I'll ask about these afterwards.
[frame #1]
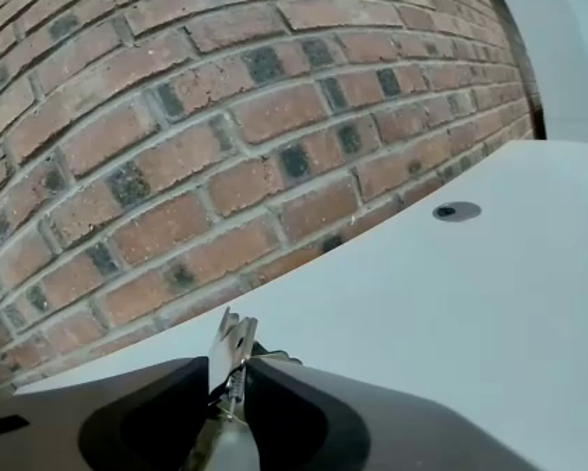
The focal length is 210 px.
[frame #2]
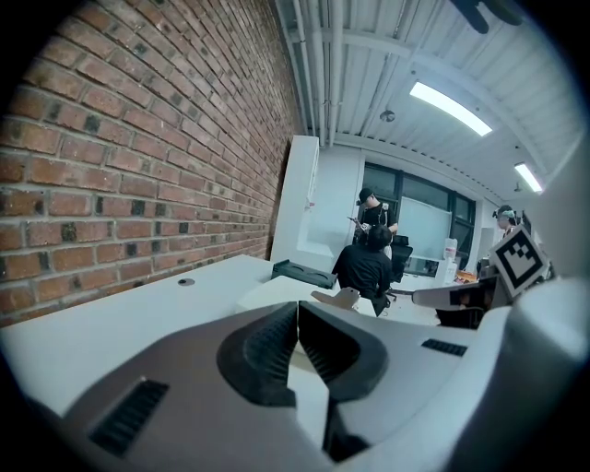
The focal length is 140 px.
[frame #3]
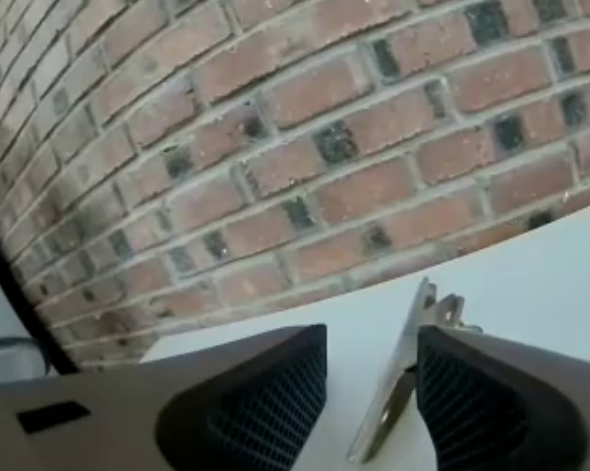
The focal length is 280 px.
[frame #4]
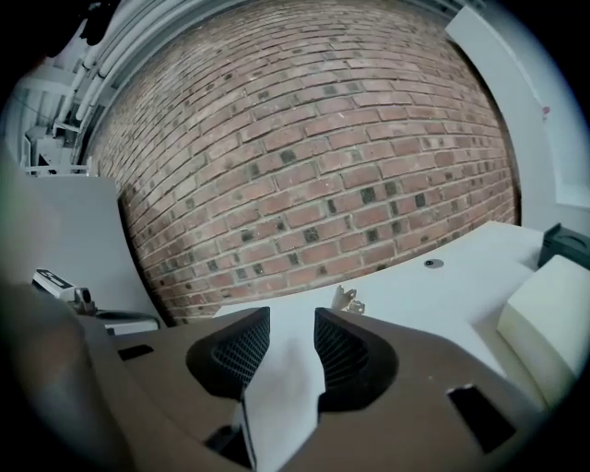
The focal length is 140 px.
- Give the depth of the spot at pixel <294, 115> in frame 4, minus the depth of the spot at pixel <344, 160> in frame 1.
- 5.7 cm.
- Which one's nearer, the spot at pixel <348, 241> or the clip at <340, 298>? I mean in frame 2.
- The clip at <340, 298>.
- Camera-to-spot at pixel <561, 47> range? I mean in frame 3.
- Approximately 16.5 cm.
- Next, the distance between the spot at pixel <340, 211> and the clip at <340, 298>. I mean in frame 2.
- Approximately 231.7 cm.
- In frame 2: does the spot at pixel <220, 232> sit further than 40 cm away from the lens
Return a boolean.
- True
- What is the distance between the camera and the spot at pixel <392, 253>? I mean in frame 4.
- Approximately 38.6 cm.
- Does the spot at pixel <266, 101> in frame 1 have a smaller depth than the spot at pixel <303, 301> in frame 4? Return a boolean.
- True
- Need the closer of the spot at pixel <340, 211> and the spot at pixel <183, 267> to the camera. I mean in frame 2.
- The spot at pixel <183, 267>.
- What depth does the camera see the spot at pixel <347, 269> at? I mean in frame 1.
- Approximately 22.2 cm.
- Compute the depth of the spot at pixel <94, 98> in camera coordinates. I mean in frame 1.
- Approximately 13.7 cm.
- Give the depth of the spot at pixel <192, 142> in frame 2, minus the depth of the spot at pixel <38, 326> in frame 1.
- 24.5 cm.
